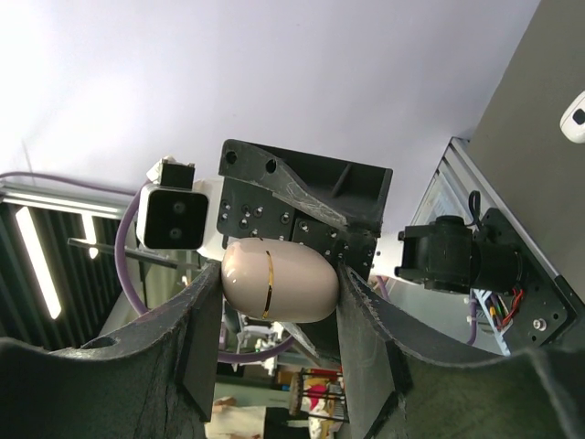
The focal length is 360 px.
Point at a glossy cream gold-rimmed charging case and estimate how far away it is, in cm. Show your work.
Position in the image: (281, 281)
Opposite edges: (275, 319), (284, 242)
Size in pixels = √((284 - 275)² + (319 - 242)²) = 78 px
Real size ≈ 3.0 cm
Depth = focal length · real size / size in pixels = 360 · 3.0 / 78 = 13.8 cm
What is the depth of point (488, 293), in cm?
50.6
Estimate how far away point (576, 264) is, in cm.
37.4
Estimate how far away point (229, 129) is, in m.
0.678
